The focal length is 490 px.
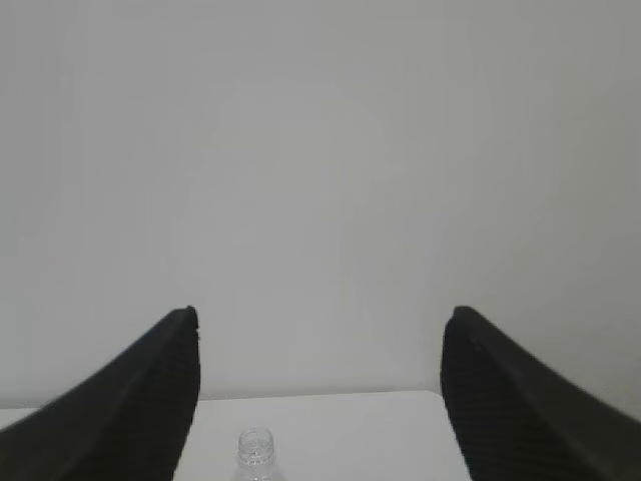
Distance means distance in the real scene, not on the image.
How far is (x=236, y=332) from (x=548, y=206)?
1.507 ft

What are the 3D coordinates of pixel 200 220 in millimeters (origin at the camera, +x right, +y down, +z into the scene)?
(-158, -1, 638)

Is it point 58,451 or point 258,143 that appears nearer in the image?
point 58,451

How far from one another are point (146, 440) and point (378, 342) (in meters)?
0.66

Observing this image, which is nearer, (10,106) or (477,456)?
(477,456)

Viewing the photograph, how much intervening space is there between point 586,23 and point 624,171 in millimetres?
199

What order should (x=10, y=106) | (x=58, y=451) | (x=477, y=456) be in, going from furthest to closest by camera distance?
(x=10, y=106)
(x=477, y=456)
(x=58, y=451)

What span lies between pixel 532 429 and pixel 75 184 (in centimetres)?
63.7

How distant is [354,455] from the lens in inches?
24.33

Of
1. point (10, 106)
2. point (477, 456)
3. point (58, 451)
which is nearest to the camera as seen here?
point (58, 451)

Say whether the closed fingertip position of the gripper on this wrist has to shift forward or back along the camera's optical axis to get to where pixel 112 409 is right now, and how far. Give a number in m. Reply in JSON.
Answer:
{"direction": "back", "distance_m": 0.045}

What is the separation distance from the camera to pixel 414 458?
616 mm

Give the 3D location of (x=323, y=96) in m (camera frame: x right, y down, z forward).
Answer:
(0.000, -0.153, 0.599)

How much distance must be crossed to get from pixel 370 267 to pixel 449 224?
121 mm

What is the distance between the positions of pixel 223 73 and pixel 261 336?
1.184ft

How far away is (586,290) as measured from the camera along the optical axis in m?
0.70

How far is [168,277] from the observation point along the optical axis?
2.164ft

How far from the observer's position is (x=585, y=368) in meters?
0.73

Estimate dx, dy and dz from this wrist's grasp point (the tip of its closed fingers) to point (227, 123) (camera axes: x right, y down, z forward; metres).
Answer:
(-0.114, -0.145, 0.478)

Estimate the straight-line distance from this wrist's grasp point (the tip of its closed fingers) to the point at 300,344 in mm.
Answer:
613

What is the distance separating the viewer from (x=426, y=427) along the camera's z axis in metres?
0.67

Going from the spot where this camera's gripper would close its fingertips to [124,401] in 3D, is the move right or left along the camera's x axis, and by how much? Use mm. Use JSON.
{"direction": "left", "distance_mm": 30}

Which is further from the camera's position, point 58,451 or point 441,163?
point 441,163

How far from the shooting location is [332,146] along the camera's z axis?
62.0 centimetres

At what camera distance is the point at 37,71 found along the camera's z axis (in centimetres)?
56.7

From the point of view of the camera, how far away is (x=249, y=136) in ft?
1.99

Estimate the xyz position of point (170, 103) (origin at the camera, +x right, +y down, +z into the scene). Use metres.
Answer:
(-0.181, -0.140, 0.587)
